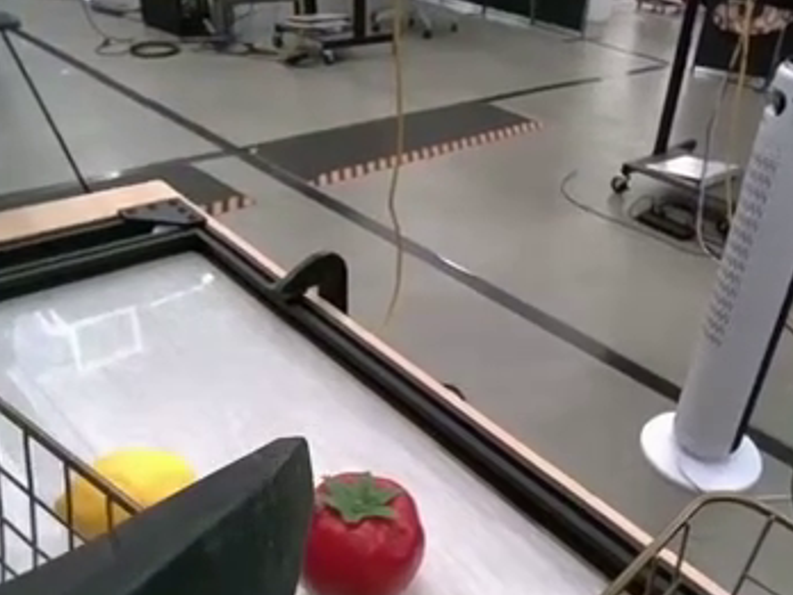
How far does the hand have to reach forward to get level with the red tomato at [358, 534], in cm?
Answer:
21.1
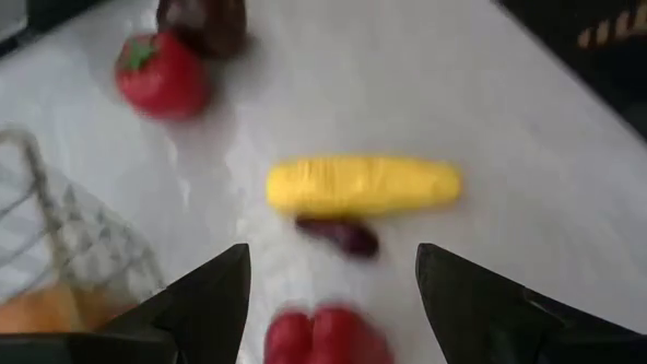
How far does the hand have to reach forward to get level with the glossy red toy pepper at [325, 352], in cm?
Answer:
1.6
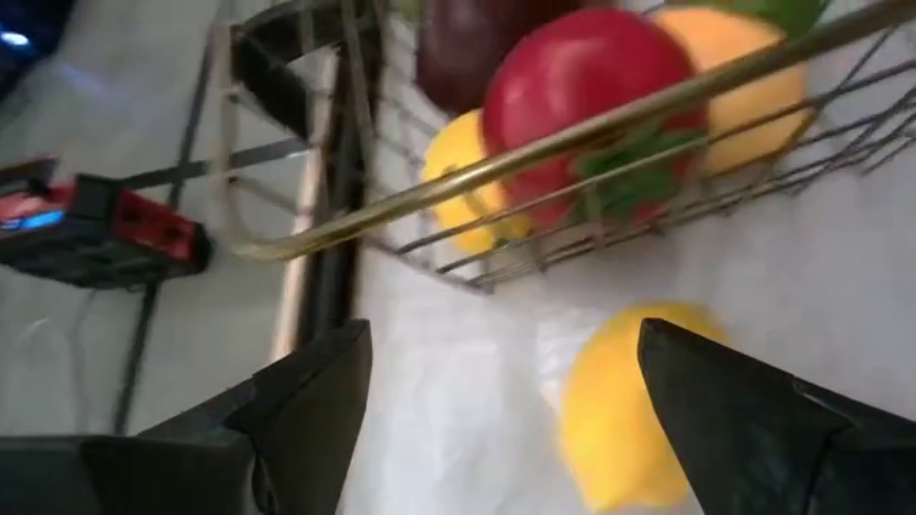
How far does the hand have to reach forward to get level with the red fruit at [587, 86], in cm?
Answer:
3.0
